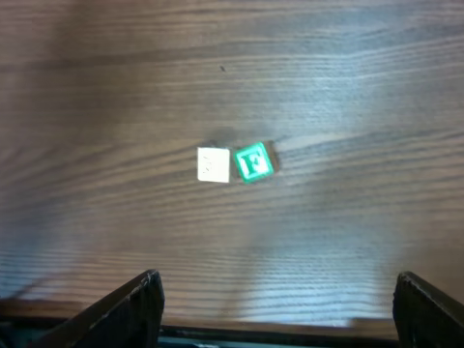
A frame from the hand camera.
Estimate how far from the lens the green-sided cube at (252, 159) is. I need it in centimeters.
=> ~28 centimeters.
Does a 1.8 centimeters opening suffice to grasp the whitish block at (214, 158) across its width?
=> No.
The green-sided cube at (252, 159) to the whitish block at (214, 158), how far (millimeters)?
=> ~36 millimeters.
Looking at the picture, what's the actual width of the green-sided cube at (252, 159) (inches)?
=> ~1 inch.
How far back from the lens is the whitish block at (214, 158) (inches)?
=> ~11 inches.
